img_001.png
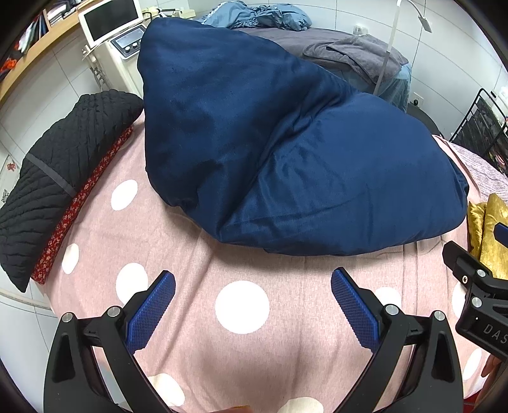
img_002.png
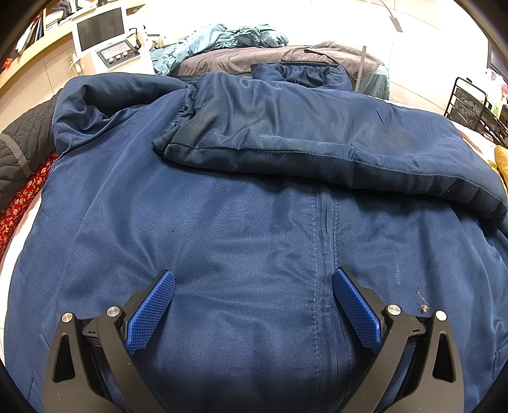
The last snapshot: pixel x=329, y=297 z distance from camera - 92 mm.
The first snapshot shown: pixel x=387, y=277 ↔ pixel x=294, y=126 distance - 248 mm.
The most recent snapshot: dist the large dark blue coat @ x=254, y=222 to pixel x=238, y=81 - 170 mm.
